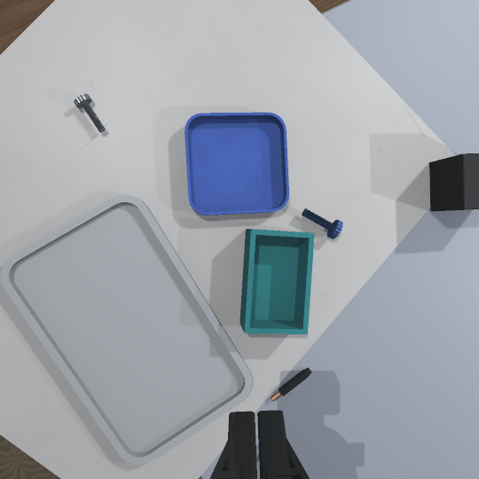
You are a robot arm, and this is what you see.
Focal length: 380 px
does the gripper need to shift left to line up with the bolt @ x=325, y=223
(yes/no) no
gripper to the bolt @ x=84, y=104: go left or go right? left
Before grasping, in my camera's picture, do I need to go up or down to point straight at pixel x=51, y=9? up
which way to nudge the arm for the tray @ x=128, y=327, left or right left
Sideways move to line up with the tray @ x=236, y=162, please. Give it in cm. left 1.1 cm
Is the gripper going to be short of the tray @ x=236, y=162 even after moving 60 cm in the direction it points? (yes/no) no
